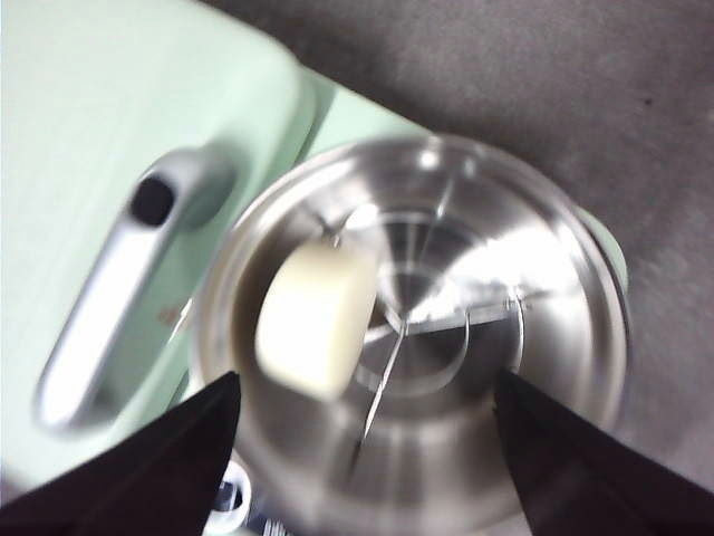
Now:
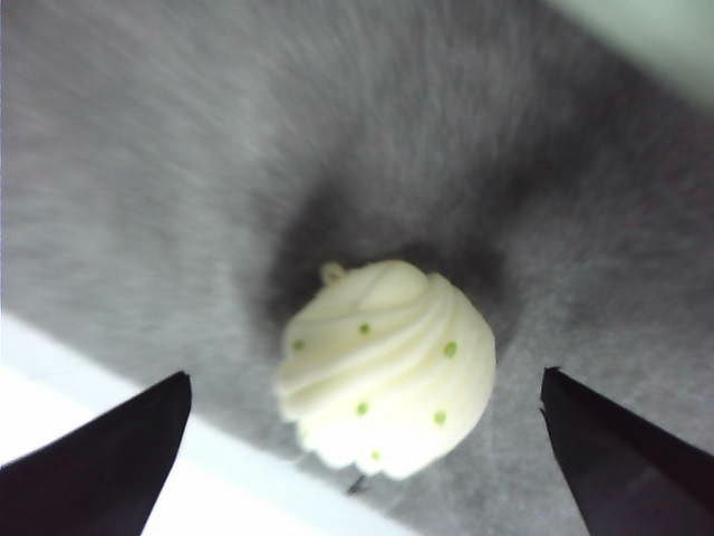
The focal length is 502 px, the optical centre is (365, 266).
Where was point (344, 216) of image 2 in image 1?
out of view
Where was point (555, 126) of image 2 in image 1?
out of view
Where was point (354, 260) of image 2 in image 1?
out of view
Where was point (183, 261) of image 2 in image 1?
out of view
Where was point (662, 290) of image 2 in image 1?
out of view
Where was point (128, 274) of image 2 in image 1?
out of view
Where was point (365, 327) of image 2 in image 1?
out of view
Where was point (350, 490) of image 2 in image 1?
out of view
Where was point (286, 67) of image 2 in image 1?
out of view
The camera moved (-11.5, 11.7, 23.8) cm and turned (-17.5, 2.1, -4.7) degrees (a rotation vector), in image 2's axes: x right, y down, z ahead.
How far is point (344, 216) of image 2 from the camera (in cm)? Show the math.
Match in image 1: out of view, so can't triangulate
Depth by eye: about 13.6 cm
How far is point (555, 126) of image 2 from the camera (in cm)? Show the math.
Match in image 1: out of view, so can't triangulate
Depth by eye: about 12.6 cm
